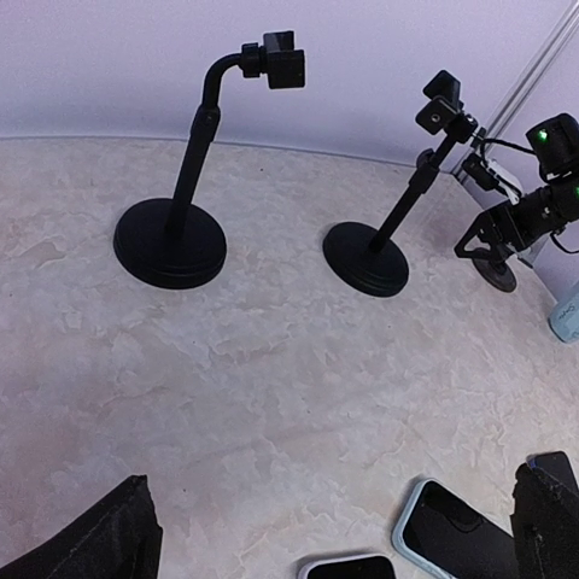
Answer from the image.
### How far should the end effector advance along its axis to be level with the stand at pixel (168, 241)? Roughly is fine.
The stand at pixel (168, 241): 30 centimetres.

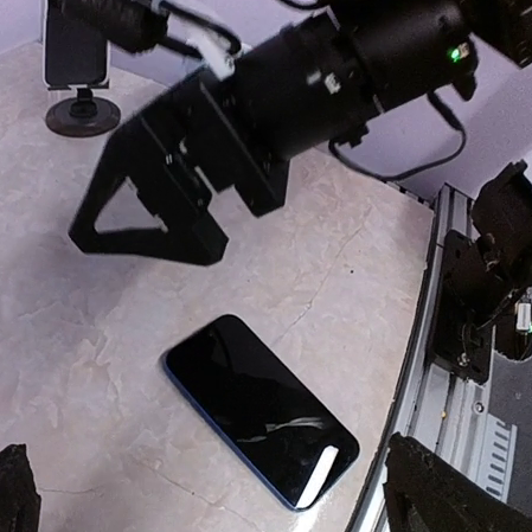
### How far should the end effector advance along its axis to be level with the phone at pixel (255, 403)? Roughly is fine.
The phone at pixel (255, 403): 14 centimetres.

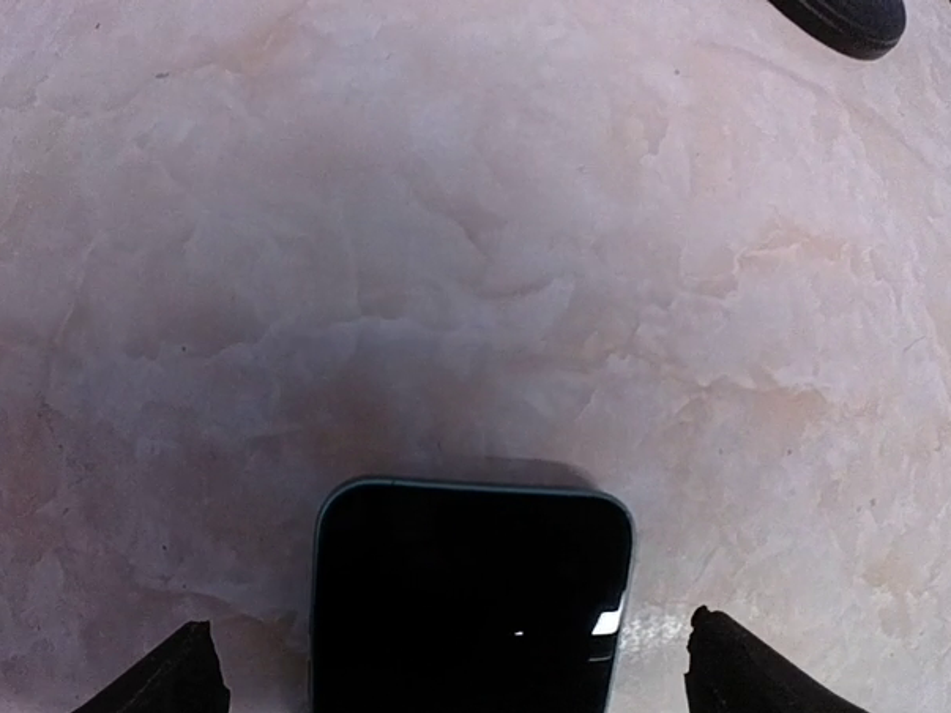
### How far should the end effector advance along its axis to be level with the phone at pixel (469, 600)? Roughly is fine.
The phone at pixel (469, 600): 2 centimetres.

